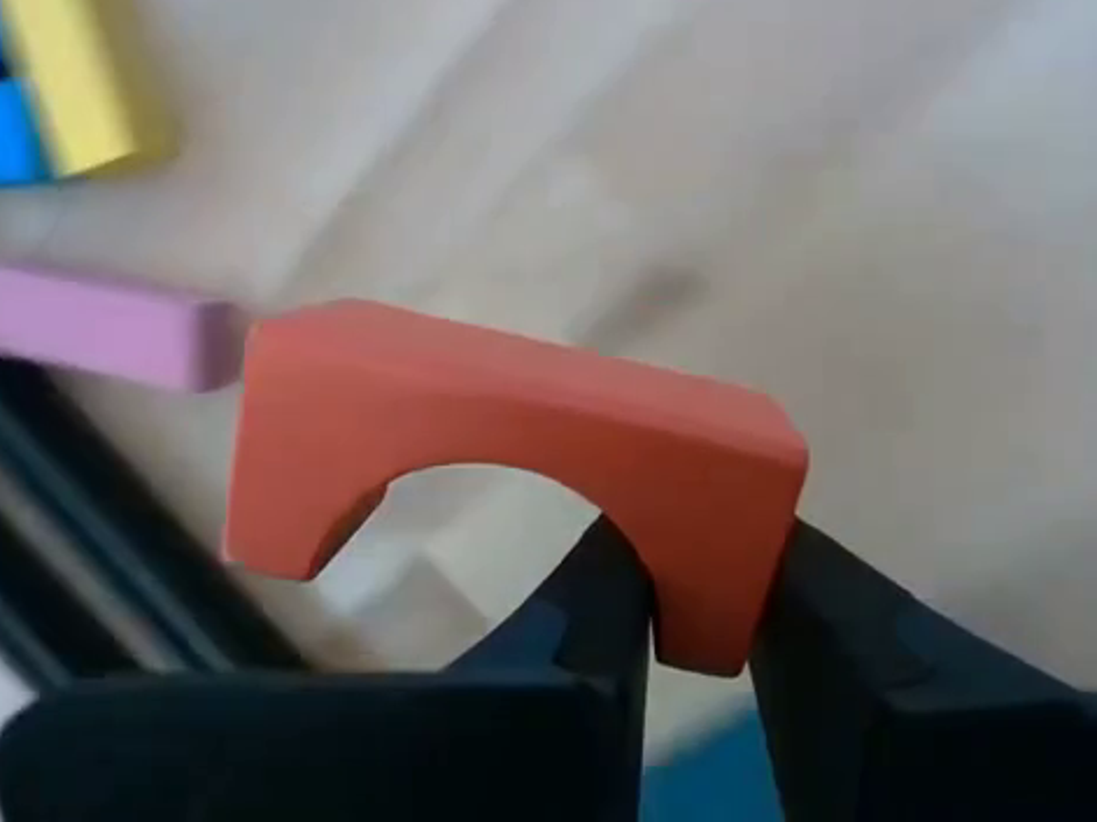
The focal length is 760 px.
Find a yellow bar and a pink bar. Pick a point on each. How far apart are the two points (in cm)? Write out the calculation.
Yellow bar: at (73, 45), depth ≈ 18.1 cm
Pink bar: at (145, 334), depth ≈ 19.7 cm
Difference in the image plane ≈ 6.9 cm
Depth difference = 19.7 - 18.1 = 1.6 cm
Total distance = √(difference in the image plane² + depth difference²) = √(6.9² + 1.6²) = 7.1 cm
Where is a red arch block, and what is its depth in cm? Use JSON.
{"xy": [394, 392], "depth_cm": 7.6}
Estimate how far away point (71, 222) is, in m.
0.212
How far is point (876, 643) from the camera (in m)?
0.065
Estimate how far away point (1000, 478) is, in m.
0.168
